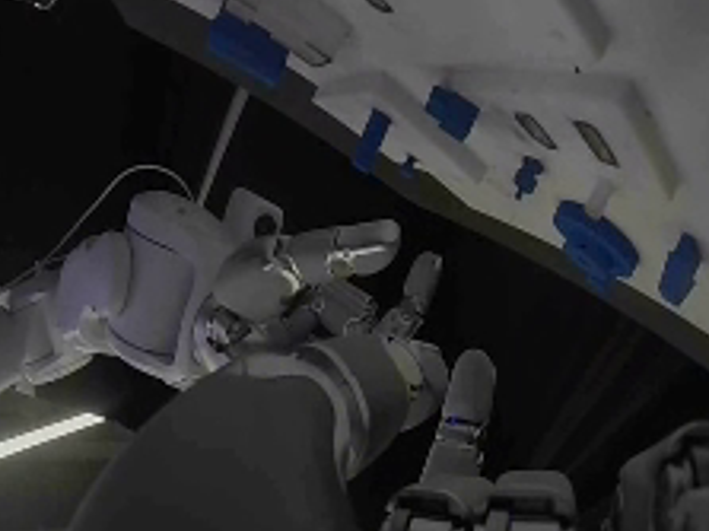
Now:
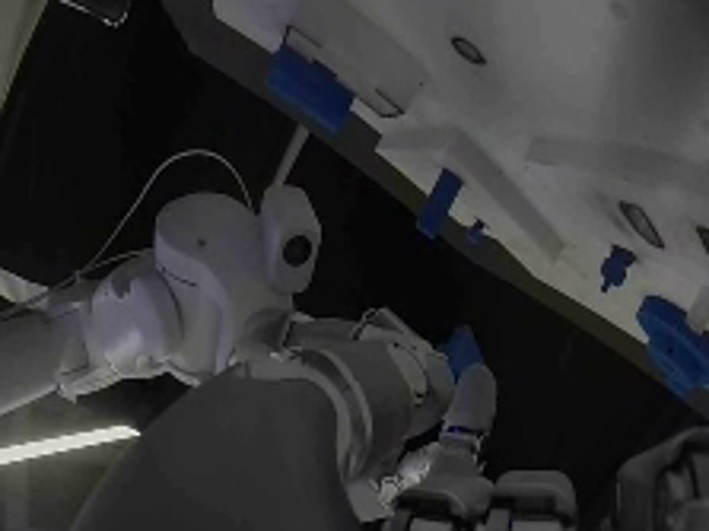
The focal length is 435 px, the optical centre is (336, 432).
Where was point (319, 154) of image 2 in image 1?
[258, 112]
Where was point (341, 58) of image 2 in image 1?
[275, 18]
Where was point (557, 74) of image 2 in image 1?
[446, 14]
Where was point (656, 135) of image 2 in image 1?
[525, 50]
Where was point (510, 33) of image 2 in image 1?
out of view
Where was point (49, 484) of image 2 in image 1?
[13, 484]
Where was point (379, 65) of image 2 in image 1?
[307, 22]
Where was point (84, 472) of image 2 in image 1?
[47, 465]
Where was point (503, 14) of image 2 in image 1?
out of view
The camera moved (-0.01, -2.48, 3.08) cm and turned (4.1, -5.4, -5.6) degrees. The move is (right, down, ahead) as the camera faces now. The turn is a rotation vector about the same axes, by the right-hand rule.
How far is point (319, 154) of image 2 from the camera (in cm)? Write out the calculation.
Match in image 1: (258, 112)
Lens distortion: too large to triangulate
Estimated depth ≈ 120.9 cm
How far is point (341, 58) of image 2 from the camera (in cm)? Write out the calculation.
Match in image 1: (275, 18)
Lens distortion: too large to triangulate
Estimated depth ≈ 17.3 cm
